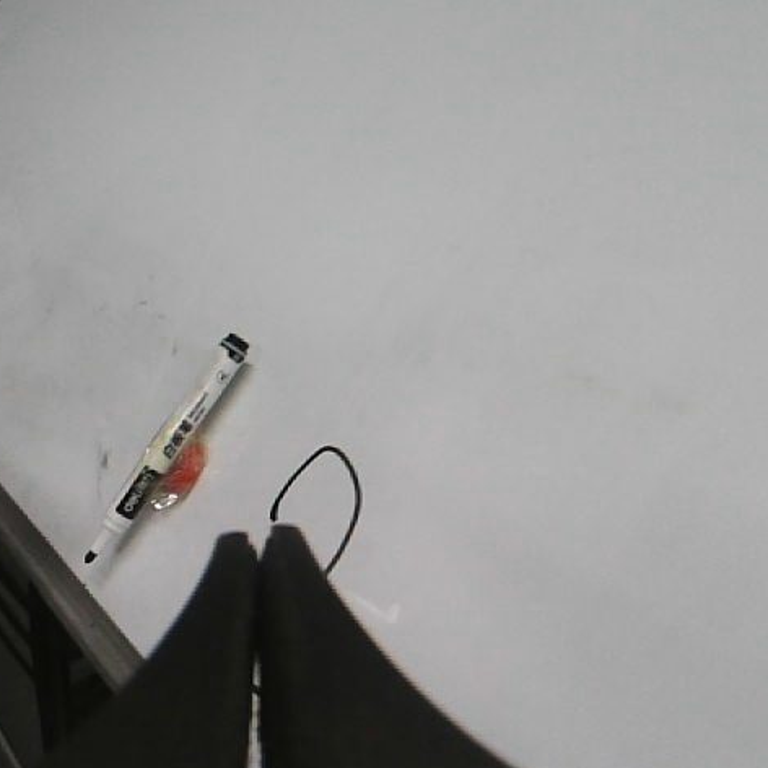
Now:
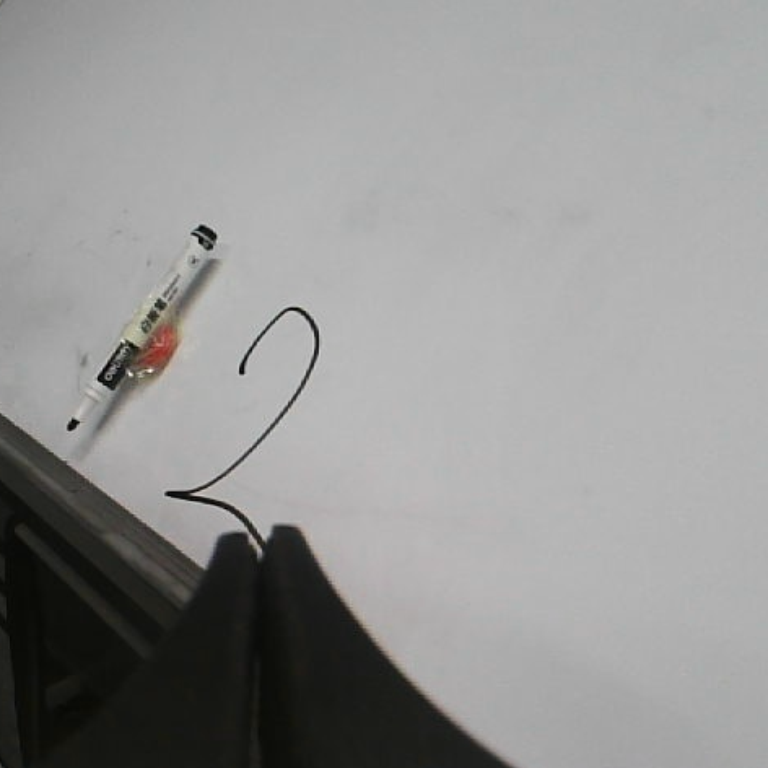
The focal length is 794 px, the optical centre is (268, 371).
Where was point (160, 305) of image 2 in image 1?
[185, 427]
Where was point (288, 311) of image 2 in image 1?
[326, 451]
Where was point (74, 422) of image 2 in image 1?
[91, 554]
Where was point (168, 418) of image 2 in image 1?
[193, 558]
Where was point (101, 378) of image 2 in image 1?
[121, 509]
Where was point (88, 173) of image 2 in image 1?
[112, 221]
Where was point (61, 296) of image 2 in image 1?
[81, 372]
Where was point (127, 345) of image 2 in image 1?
[149, 473]
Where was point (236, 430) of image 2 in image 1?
hidden
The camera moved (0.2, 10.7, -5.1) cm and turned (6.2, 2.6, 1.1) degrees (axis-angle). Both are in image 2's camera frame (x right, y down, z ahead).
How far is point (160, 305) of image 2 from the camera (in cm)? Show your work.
In image 1: (185, 427)
Lens distortion: small
With the camera's turn undone = (185, 427) rotated by (-6.2, -2.6, -1.1) degrees = (149, 517)
Parallax in y = 517 - 305 = 212 px
Pixels from centre = 517 - 371 = 146 px
Depth = (focal length * move down - pixels from centre * move ahead) / parallax = (794 * 10.7 - 146 * (-5.1)) / 212 = (8495.8 - (-744.6)) / 212 = 9240.4 / 212 = 43.6 cm
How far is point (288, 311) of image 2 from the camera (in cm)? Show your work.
In image 1: (326, 451)
Lens distortion: small
With the camera's turn undone = (326, 451) rotated by (-6.2, -2.6, -1.1) degrees = (293, 538)
Parallax in y = 538 - 311 = 227 px
Pixels from centre = 538 - 371 = 167 px
Depth = (focal length * move down - pixels from centre * move ahead) / parallax = (794 * 10.7 - 167 * (-5.1)) / 227 = (8495.8 - (-851.7)) / 227 = 9347.5 / 227 = 41.2 cm
